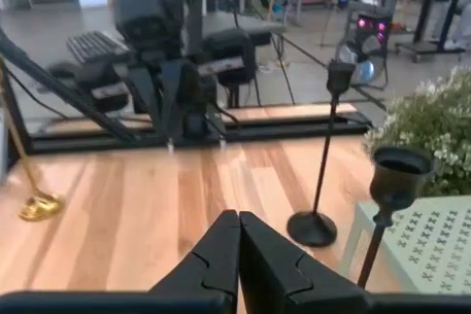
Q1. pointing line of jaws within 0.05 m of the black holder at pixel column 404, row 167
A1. no

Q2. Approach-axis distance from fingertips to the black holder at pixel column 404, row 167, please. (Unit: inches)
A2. 3.0 in

